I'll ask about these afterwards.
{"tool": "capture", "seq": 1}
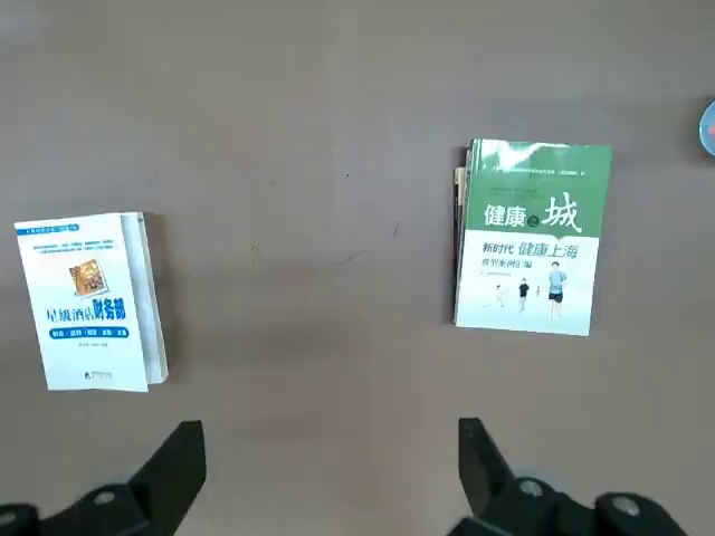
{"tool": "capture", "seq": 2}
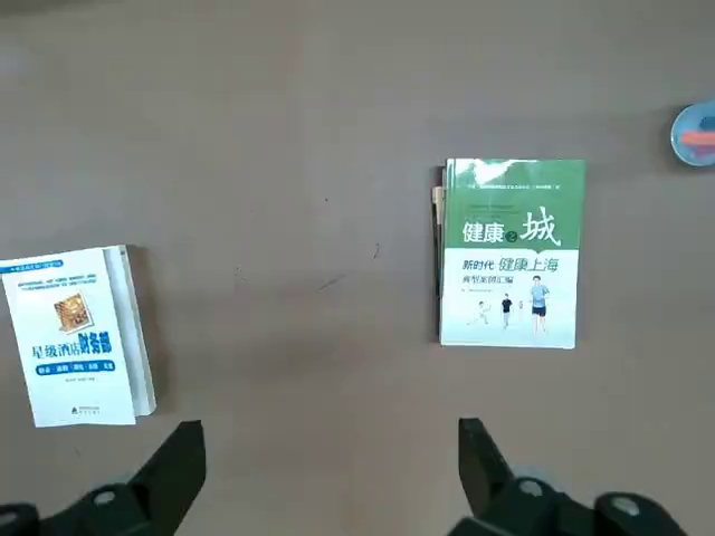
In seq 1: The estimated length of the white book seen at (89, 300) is 23.6 cm.
